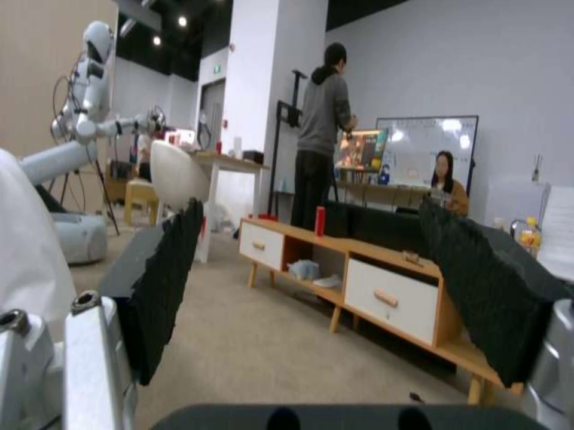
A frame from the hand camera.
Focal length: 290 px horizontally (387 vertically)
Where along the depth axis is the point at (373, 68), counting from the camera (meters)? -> Approx. 4.945 m.
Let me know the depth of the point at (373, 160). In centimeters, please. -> Approx. 288.0 cm.
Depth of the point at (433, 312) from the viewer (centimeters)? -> Approx. 116.0 cm.
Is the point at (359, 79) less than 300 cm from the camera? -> No.
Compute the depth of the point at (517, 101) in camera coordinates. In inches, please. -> Approx. 136.9 in.
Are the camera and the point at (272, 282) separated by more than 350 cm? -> No.
